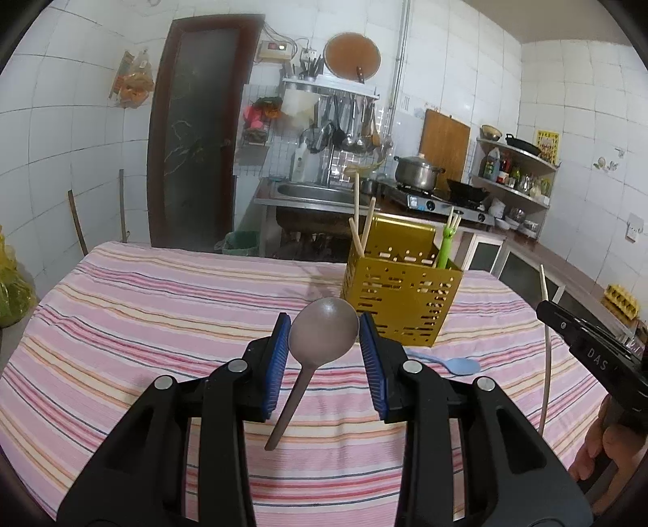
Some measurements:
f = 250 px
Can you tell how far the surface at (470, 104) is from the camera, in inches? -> ~57.1 in
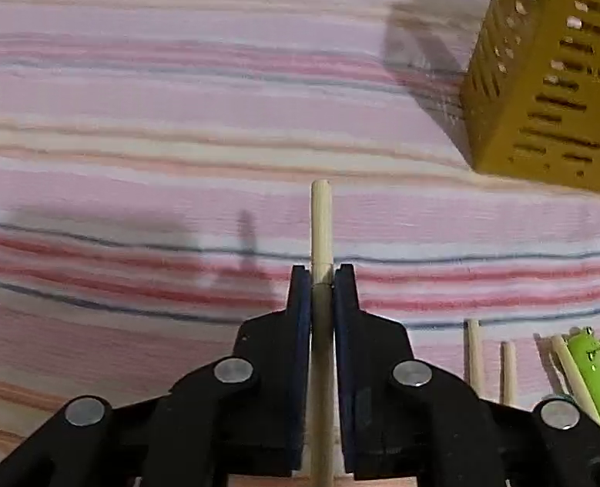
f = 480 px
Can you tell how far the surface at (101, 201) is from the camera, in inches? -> ~8.0 in
